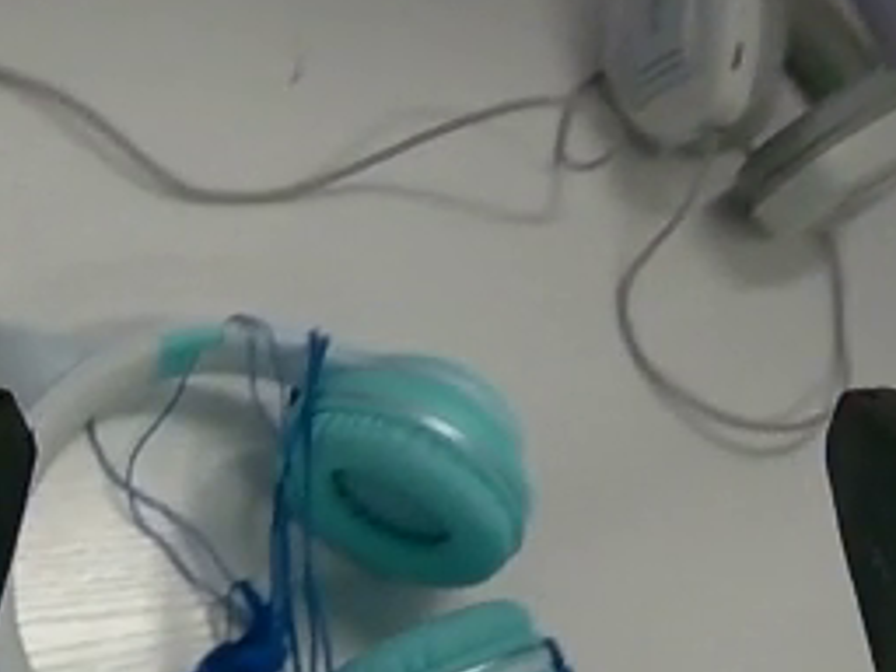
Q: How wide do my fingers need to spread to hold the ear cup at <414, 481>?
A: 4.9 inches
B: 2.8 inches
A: B
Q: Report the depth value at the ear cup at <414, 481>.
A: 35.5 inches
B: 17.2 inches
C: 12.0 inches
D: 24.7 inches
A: B
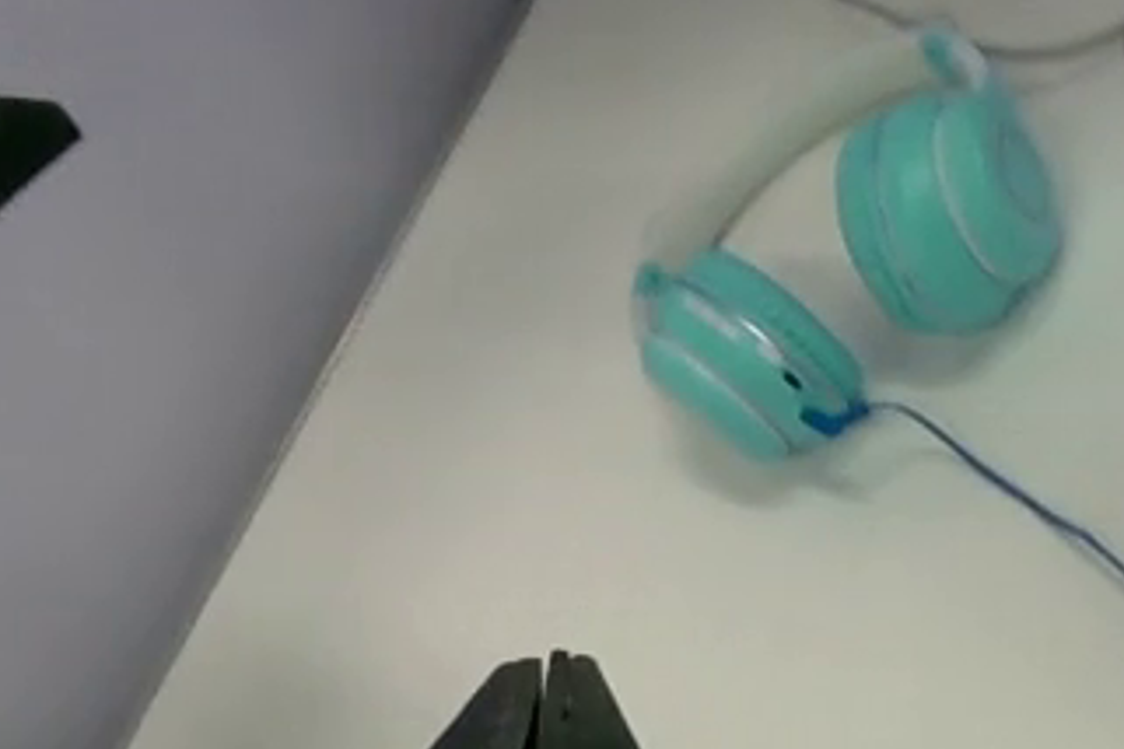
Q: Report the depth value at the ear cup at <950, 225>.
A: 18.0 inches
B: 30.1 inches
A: A
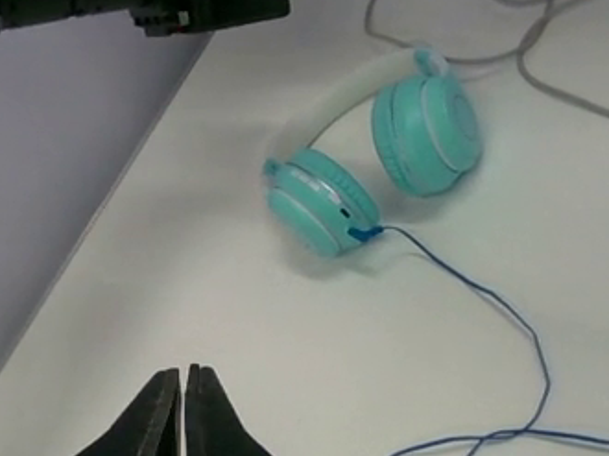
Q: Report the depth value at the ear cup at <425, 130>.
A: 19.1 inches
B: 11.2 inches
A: A
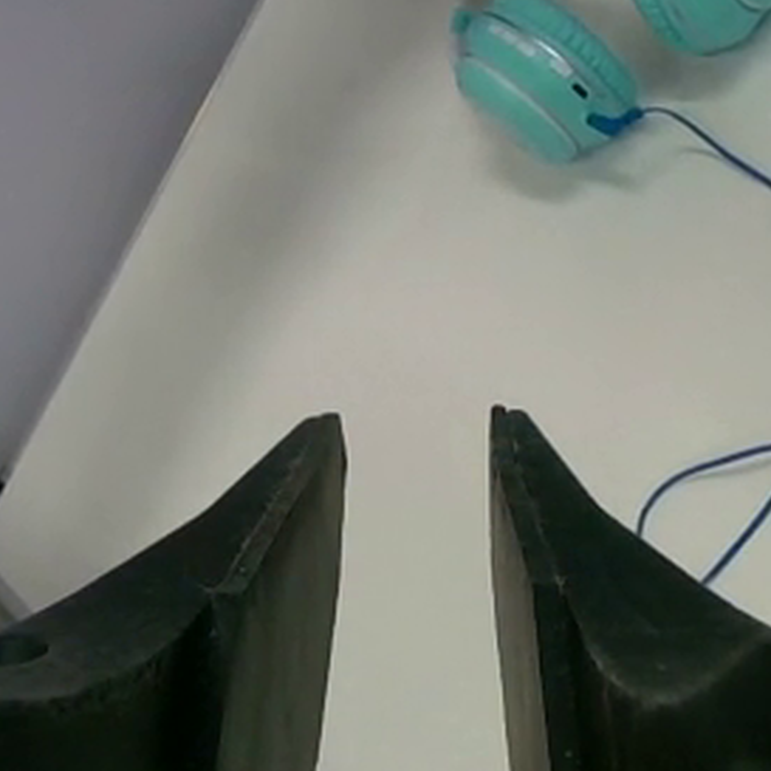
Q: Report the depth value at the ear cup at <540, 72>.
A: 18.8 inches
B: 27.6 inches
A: A
